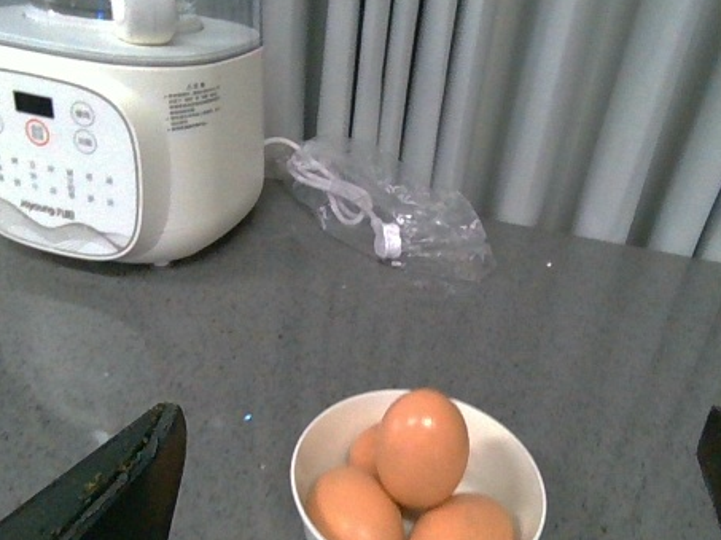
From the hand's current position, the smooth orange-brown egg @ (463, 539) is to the right.
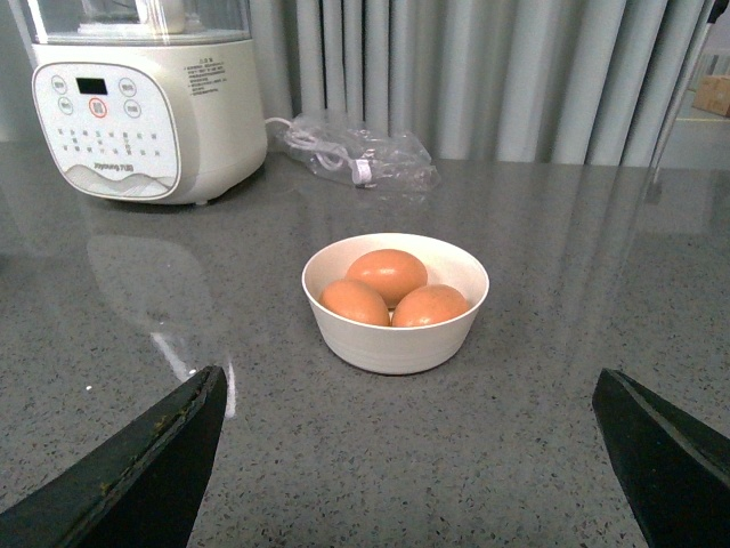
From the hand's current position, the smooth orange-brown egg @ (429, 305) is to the right.
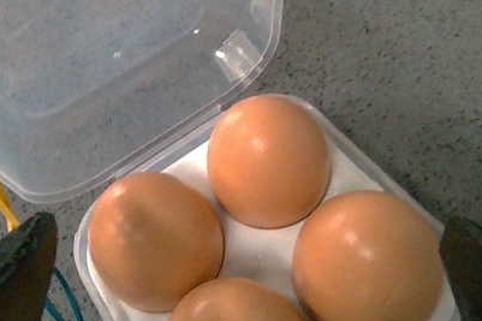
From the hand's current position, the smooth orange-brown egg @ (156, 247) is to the left.
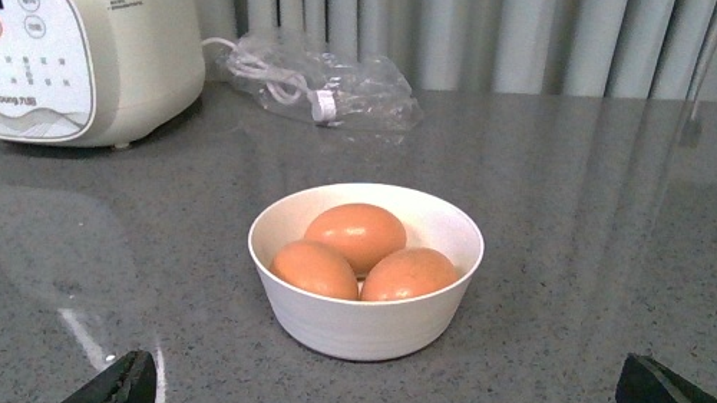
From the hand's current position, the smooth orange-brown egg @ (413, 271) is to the right.
